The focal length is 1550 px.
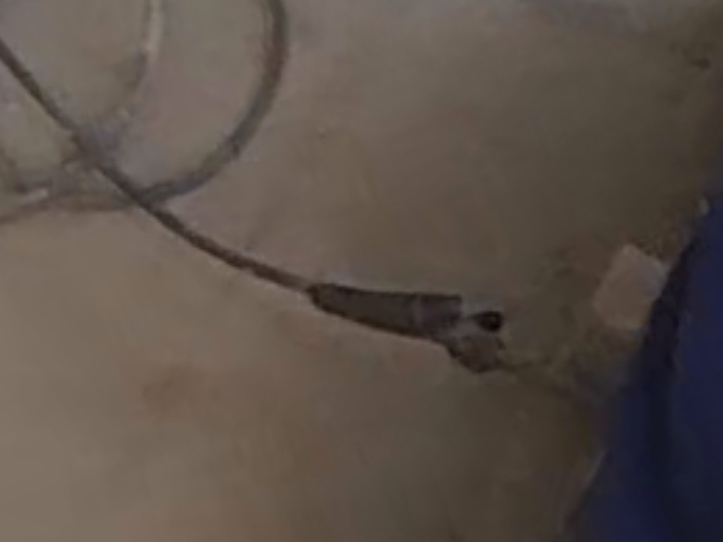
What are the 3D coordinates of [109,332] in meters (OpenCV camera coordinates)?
(-0.115, 0.028, 0.707)

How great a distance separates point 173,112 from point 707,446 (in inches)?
16.99

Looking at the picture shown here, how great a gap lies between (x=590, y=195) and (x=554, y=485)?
5.27 inches

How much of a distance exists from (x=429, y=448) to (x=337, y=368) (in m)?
0.054

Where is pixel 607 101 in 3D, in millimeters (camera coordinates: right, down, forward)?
(117, -81, 752)

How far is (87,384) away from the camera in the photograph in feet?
2.312

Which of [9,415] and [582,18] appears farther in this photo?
[582,18]

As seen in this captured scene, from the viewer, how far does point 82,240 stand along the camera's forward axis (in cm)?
71.1

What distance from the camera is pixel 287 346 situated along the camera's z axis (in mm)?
714

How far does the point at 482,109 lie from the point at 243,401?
7.14 inches

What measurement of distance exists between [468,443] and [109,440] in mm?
162

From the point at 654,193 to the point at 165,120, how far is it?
9.09 inches

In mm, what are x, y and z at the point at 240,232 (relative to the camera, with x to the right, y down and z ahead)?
(-56, -18, 721)

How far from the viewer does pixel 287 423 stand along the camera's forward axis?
71.1cm

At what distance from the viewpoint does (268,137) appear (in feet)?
2.433

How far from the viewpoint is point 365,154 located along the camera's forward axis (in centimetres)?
73.9

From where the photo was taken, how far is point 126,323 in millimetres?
709

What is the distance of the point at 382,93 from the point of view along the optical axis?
0.753m

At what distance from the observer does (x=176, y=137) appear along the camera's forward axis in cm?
73.9
